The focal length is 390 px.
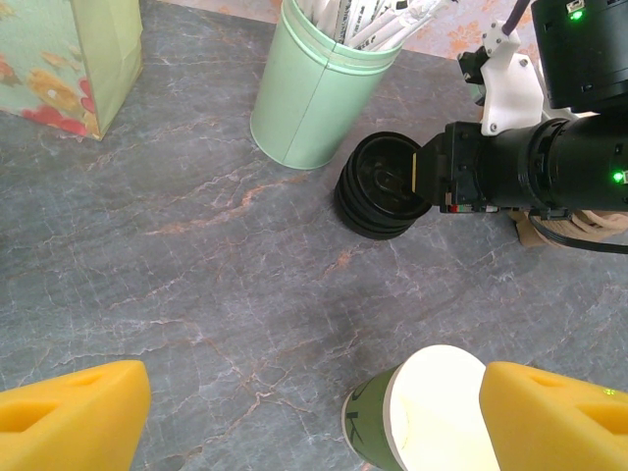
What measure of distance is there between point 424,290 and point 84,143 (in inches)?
14.22

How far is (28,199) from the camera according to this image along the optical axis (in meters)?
0.317

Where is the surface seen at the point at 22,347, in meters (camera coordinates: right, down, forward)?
(-0.204, 0.079, 0.272)

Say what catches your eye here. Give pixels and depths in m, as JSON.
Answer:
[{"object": "pale green mug", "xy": [314, 93], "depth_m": 0.328}]

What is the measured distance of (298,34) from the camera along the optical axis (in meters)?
0.298

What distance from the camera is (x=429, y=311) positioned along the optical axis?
1.293 feet

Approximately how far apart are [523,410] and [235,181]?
346 mm

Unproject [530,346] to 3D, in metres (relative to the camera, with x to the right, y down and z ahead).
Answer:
(0.240, 0.120, 0.416)

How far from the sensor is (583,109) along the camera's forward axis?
206 mm

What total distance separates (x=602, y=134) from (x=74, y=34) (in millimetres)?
336

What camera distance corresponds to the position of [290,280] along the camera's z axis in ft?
1.185

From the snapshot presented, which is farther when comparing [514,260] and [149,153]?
[514,260]

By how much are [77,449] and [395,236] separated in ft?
1.190

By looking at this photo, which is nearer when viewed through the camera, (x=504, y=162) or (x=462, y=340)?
(x=504, y=162)

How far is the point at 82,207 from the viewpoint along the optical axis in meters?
0.329

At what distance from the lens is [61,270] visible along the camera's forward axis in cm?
30.2

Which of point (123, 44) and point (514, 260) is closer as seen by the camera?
point (123, 44)

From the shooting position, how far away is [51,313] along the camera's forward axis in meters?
0.287
